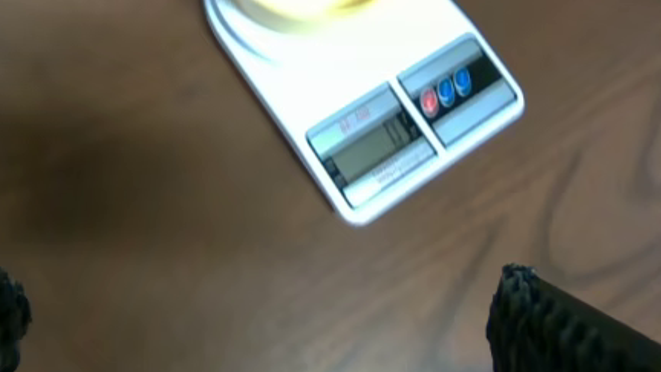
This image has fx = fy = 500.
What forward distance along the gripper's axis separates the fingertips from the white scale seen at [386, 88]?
223 millimetres.
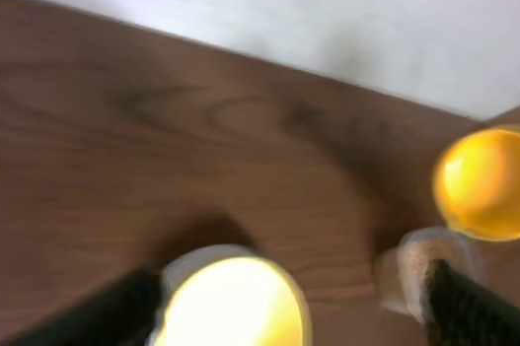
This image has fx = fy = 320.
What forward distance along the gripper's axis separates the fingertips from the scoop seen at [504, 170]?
106 millimetres.
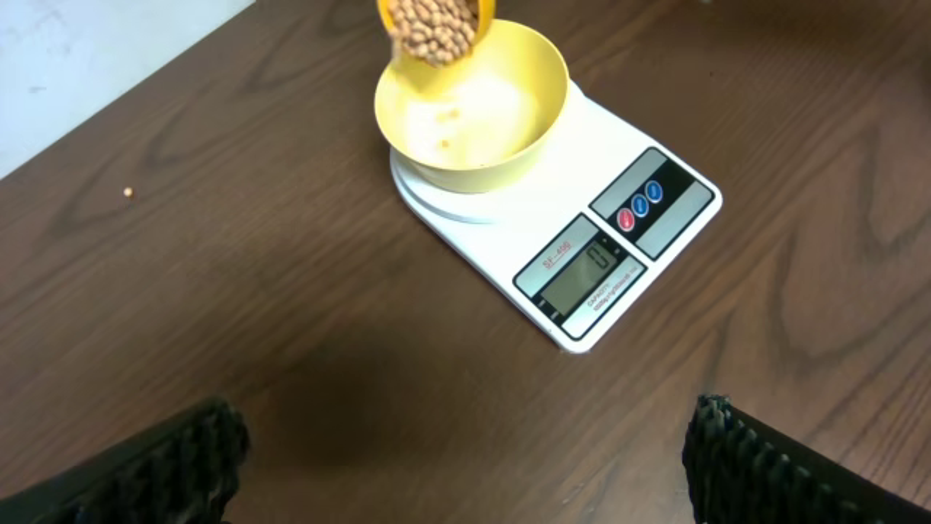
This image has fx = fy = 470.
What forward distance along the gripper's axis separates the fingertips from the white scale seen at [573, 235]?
210 millimetres.
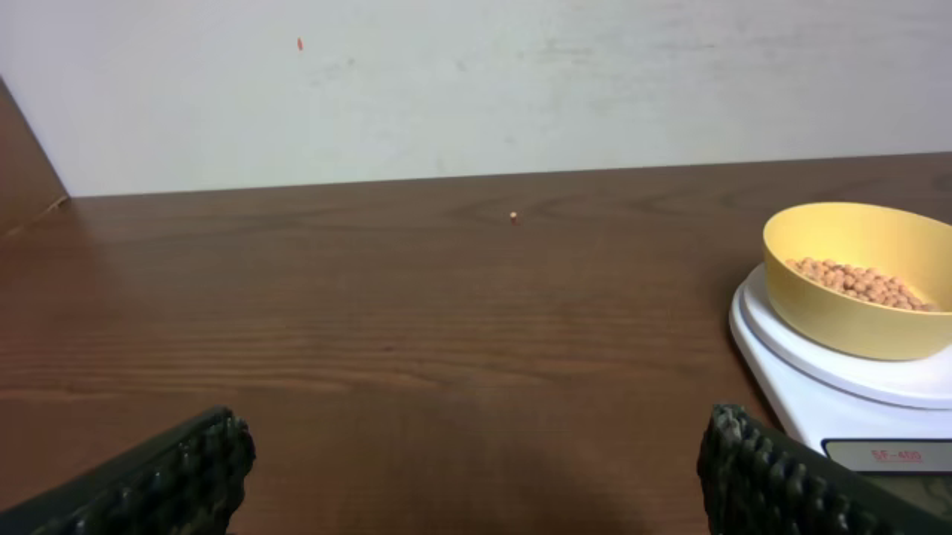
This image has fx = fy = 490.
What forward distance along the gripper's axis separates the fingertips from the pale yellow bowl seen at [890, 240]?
222 millimetres.
